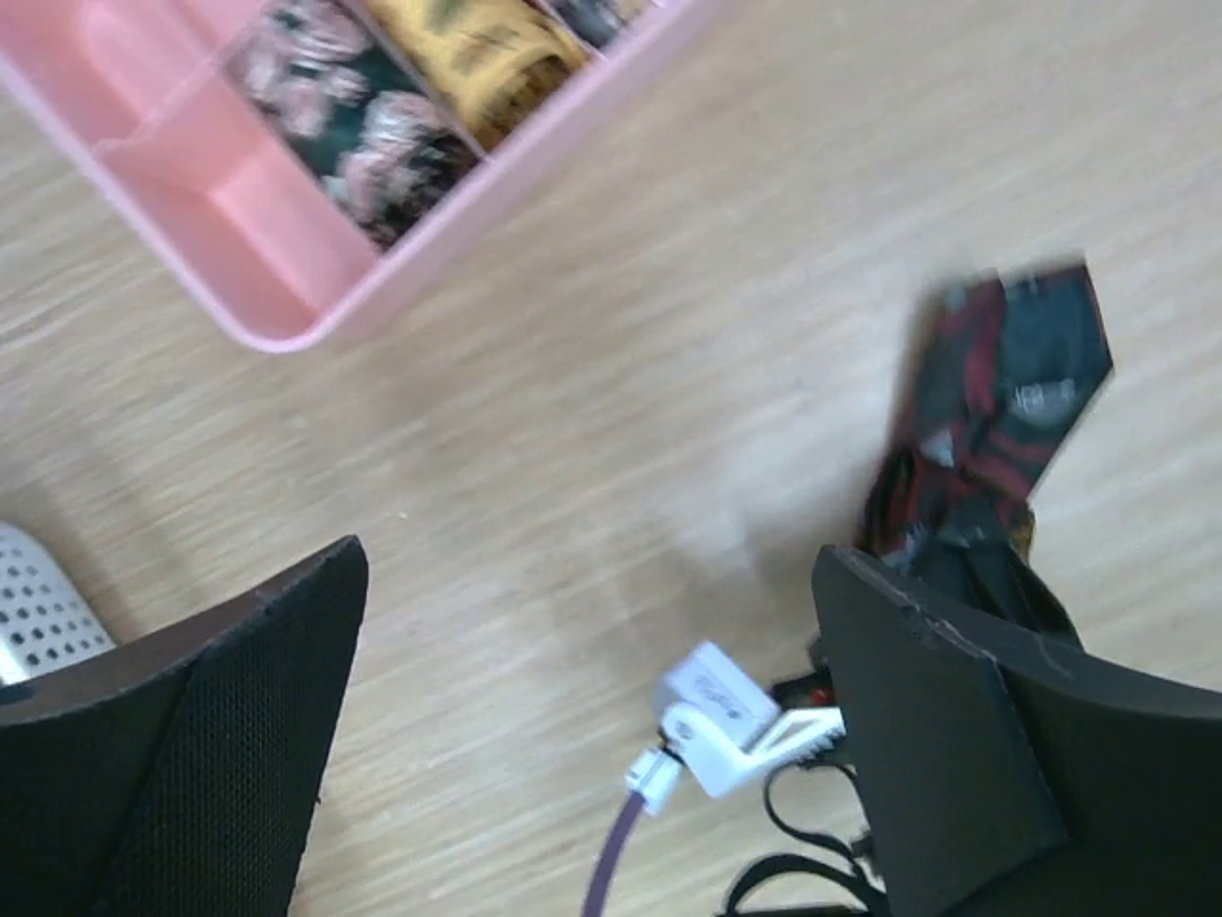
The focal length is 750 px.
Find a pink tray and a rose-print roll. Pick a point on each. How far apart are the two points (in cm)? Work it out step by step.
Pink tray: pixel (121, 77), depth ≈ 37.2 cm
Rose-print roll: pixel (384, 153), depth ≈ 28.9 cm
Difference across the image ≈ 17.5 cm
Depth difference = 37.2 − 28.9 = 8.3 cm
Distance = √(difference across the image² + depth difference²) = √(17.5² + 8.3²) = 19.4 cm
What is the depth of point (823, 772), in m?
0.393
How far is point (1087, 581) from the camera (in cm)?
37.8
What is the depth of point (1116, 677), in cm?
7.8
